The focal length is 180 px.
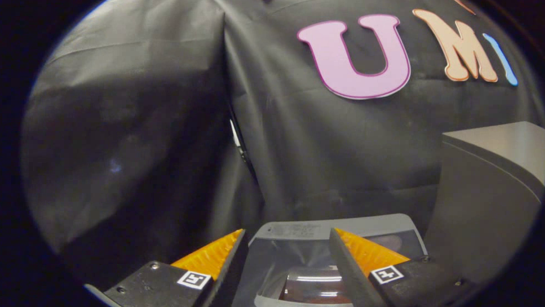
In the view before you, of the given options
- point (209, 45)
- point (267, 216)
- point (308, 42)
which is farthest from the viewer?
point (267, 216)

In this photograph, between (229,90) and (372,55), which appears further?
(229,90)

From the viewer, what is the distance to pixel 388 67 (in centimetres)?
25.0

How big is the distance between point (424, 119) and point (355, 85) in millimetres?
158

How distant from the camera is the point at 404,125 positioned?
0.275 meters

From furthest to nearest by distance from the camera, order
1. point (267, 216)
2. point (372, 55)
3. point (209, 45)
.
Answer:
point (267, 216), point (209, 45), point (372, 55)

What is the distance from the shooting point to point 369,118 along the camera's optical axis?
0.307m

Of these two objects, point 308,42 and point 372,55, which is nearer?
point 372,55

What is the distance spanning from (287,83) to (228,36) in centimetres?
20.9

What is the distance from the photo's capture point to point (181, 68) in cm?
30.8

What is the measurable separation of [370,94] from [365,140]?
104 mm

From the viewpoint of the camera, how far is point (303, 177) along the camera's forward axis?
38.7 centimetres

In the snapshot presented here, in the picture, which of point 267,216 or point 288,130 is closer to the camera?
point 288,130

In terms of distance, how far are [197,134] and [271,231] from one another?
0.970 feet

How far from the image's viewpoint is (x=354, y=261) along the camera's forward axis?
3.11 inches

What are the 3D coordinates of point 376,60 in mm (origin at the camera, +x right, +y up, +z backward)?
(187, 204, -253)

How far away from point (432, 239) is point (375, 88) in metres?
0.359

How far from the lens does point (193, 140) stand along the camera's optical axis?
37.4 cm

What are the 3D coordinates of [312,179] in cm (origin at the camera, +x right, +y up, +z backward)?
(8.6, -6.4, -38.1)

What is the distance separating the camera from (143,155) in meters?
0.266

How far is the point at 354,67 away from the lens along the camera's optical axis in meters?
0.280

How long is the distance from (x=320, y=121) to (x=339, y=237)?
0.278 m

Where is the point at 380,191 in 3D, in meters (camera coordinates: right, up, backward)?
(0.227, -0.091, -0.329)
